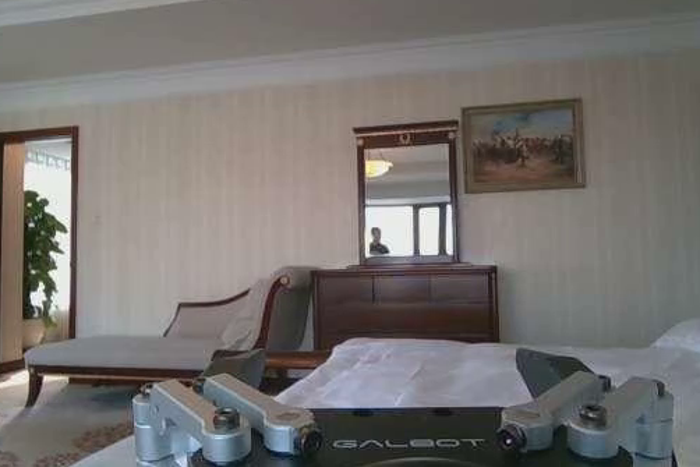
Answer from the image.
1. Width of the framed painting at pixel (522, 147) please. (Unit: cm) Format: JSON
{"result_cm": 77.1}
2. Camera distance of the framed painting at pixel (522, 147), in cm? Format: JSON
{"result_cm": 367.9}
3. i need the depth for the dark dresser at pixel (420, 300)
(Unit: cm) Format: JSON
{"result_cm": 330.8}
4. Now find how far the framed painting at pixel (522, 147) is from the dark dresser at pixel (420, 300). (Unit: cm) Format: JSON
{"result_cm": 127.5}
